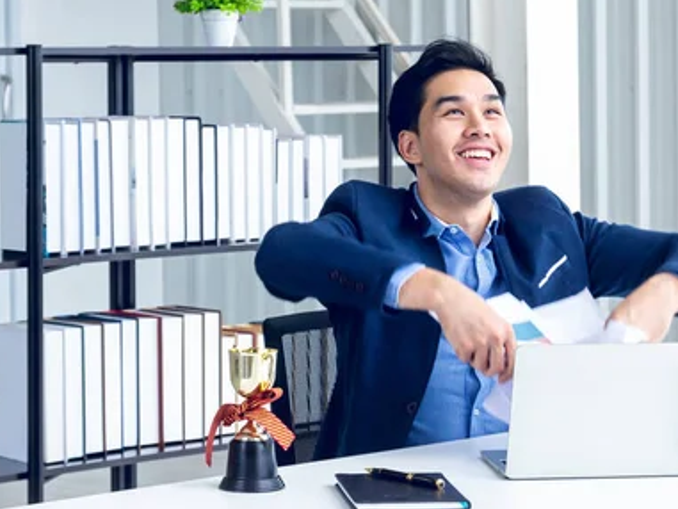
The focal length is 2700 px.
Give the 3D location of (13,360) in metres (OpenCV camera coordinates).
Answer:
(-0.73, 0.24, 6.05)

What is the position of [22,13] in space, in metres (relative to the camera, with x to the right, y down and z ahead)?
(-1.37, -1.05, 11.69)

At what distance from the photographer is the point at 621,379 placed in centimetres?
354

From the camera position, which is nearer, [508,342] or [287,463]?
[508,342]

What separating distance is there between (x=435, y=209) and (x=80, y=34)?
7658 mm

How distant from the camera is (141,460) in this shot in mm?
6364

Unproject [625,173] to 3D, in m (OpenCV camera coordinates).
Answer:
(1.03, -0.29, 9.78)

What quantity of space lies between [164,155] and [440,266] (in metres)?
1.98

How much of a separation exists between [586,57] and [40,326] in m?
4.41

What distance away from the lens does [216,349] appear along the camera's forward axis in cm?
650

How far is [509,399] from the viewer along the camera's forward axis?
398 cm

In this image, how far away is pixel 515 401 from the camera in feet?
11.6

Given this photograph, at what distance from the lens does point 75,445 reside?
20.1 ft

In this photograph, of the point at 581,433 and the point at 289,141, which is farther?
the point at 289,141

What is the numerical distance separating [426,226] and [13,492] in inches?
185

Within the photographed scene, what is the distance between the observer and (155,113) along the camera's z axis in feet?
41.3

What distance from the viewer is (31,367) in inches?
233

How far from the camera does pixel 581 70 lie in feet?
32.7

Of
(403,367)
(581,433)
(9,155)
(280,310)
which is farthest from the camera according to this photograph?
(280,310)

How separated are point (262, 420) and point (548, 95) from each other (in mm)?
4446

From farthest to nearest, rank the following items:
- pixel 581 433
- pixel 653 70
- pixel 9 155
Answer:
1. pixel 653 70
2. pixel 9 155
3. pixel 581 433

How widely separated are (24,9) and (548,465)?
27.5 ft

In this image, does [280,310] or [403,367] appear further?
[280,310]
